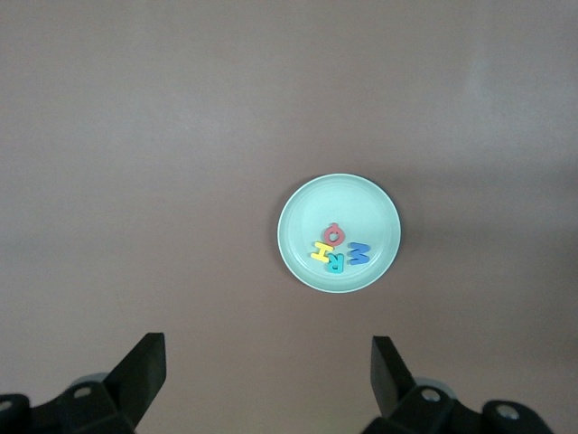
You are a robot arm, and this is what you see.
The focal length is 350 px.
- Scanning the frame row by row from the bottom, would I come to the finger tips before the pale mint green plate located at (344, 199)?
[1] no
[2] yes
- 2
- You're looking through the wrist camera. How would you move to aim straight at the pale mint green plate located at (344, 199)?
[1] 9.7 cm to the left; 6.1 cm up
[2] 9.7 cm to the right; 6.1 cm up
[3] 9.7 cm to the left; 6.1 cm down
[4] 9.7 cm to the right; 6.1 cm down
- 2
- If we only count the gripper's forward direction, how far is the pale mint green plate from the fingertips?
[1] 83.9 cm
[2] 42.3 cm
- 2
